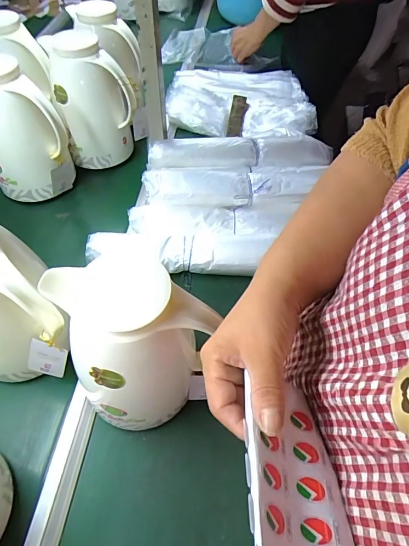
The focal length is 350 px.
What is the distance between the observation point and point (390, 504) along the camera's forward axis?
0.650ft

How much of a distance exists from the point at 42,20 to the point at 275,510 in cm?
178.0

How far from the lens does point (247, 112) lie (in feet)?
3.107

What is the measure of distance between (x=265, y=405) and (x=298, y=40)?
4.010 ft

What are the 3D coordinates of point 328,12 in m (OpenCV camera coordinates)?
(0.356, -0.744, 0.996)

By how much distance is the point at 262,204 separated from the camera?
682 mm

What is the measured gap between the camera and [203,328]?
352 mm

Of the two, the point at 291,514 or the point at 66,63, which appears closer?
the point at 291,514

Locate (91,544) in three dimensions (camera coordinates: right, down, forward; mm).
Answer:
(-134, 322, 420)

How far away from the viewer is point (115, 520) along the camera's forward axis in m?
0.435

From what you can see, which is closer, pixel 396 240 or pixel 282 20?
pixel 396 240

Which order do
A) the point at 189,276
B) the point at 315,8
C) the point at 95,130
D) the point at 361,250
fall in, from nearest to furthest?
the point at 361,250 → the point at 189,276 → the point at 95,130 → the point at 315,8

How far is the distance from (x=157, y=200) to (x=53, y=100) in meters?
0.318

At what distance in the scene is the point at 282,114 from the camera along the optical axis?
2.992 ft

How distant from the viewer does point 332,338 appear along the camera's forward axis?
0.890 ft

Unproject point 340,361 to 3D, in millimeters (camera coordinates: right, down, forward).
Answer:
(100, 64, 258)

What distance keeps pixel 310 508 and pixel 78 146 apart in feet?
2.557

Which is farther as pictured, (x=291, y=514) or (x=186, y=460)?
(x=186, y=460)

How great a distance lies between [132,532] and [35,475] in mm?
153

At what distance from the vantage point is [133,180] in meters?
0.856

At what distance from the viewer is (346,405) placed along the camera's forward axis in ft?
0.738

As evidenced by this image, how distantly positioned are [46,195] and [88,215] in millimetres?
94

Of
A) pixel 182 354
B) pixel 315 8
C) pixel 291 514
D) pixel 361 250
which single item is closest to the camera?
pixel 291 514
